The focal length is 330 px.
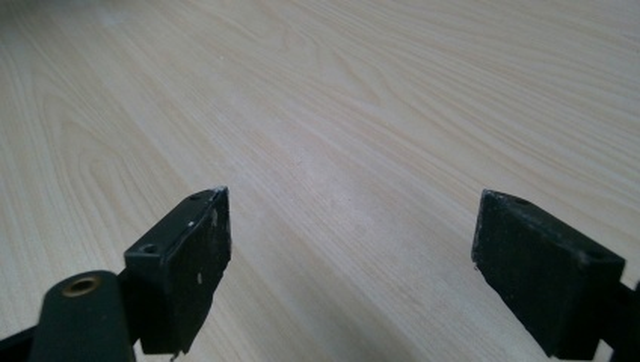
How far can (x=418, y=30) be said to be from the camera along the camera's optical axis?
0.896 ft

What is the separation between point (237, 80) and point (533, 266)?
0.744 feet

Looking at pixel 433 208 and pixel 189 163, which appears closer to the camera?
pixel 433 208

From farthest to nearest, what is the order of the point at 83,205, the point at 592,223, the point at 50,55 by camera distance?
the point at 50,55 → the point at 83,205 → the point at 592,223

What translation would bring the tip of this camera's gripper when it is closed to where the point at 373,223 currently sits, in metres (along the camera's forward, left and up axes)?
(0.060, -0.020, -0.016)

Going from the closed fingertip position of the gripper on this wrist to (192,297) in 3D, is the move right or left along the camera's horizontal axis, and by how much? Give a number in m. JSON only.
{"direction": "left", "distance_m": 0.038}

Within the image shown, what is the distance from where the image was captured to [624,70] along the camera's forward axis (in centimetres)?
22.9

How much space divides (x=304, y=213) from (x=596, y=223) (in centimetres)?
15.0

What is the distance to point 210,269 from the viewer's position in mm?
85

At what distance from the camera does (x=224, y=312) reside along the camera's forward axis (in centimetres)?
15.1

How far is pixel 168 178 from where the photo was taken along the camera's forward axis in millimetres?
198

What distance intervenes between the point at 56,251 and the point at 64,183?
4.8 cm

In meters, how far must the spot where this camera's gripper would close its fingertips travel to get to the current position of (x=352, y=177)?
0.08

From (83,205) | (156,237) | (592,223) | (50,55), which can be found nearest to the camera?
(156,237)

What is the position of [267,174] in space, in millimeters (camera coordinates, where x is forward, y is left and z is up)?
(196, 31, 4)

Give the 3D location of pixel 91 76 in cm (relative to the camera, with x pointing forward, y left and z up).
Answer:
(26.2, 18.4, 8.4)

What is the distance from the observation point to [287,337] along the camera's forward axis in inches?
5.66

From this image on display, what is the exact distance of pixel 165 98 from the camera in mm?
241

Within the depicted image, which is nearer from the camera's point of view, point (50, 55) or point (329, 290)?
point (329, 290)

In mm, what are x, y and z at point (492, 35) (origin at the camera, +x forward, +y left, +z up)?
(263, -140, 117)

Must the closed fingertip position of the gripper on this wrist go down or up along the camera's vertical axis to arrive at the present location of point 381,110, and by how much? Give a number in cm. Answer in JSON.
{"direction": "up", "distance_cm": 5.4}

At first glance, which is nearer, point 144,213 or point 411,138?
point 144,213

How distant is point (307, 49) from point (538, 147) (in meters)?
0.18

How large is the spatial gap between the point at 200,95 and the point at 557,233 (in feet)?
0.76

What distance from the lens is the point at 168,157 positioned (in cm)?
20.8

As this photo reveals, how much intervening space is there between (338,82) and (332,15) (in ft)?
0.31

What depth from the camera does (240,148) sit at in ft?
0.68
